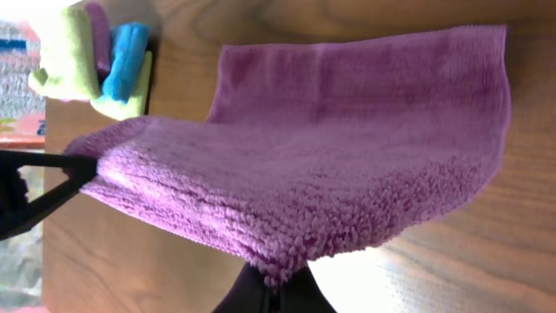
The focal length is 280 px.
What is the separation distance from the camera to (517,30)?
19.7 centimetres

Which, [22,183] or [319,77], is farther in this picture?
[319,77]

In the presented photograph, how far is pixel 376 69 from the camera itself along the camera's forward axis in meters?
0.248

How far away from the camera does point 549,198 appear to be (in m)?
0.190

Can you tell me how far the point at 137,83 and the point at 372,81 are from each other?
363mm

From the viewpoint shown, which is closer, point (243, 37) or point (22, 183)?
point (22, 183)

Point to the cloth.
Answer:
(330, 148)

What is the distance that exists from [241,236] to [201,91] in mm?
335

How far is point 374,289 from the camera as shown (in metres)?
0.259

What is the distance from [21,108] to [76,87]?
68.1 cm

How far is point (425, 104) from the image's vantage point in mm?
227

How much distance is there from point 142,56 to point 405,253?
0.438 m

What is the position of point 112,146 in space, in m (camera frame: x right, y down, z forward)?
(-0.126, -0.007, 0.217)

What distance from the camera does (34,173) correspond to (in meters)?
0.923

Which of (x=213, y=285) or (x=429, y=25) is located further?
(x=213, y=285)

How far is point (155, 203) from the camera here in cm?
16.4

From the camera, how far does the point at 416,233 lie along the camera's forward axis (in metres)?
0.238

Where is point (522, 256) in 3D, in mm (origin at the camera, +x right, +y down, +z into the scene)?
(176, 72, 199)
